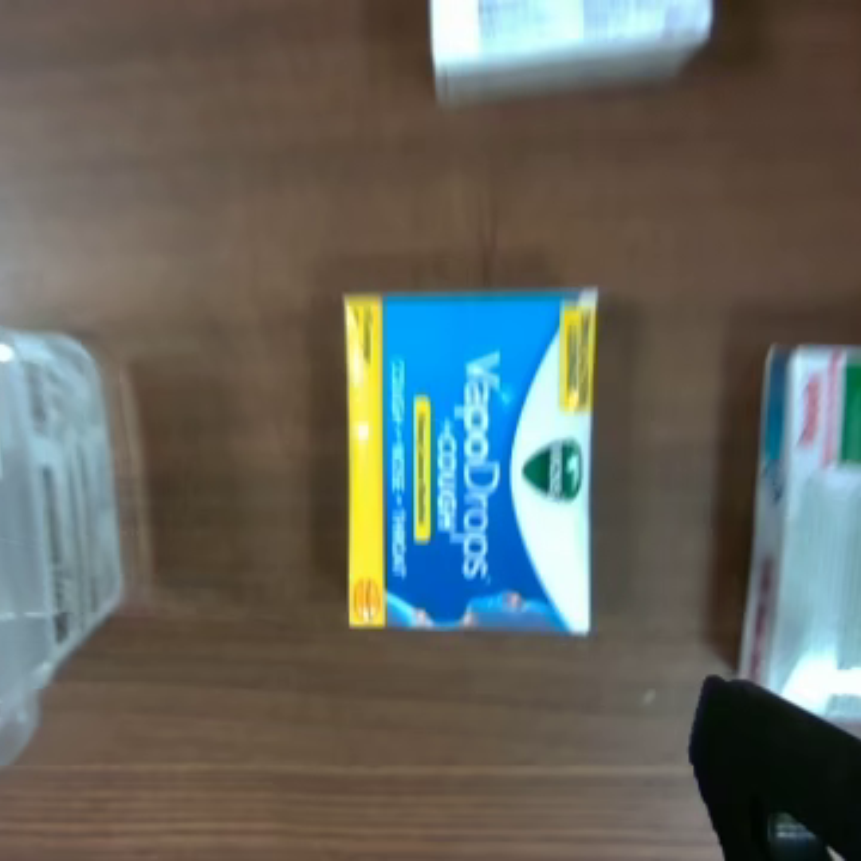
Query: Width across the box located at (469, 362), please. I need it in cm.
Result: 7.7 cm.
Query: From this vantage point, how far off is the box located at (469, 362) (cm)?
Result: 24.8 cm.
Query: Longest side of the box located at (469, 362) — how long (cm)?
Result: 10.9 cm.
